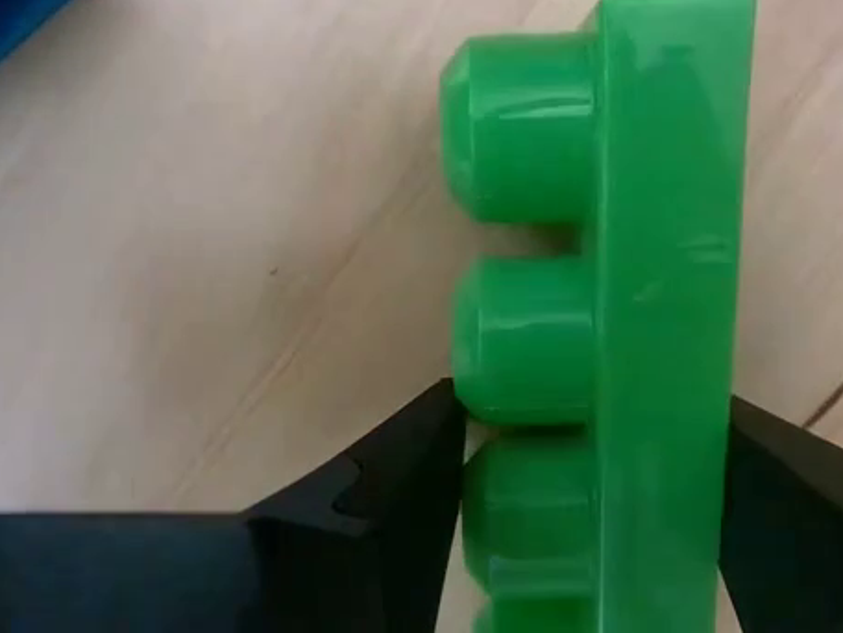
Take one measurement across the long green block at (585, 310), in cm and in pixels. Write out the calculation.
True size ≈ 4.0 cm
Opposite edges: (453, 310), (734, 310)
Size in the image = 734 − 453 = 281 px
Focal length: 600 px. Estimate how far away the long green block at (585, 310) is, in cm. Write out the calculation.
Depth = focal length × true size ÷ size in the image = 600 × 4.0 ÷ 281 = 8.5 cm
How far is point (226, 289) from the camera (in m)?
0.100
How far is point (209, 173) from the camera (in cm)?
9.5
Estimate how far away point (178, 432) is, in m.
0.105
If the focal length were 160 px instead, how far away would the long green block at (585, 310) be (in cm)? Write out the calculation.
Depth = focal length × true size ÷ size in the image = 160 × 4.0 ÷ 281 = 2.3 cm
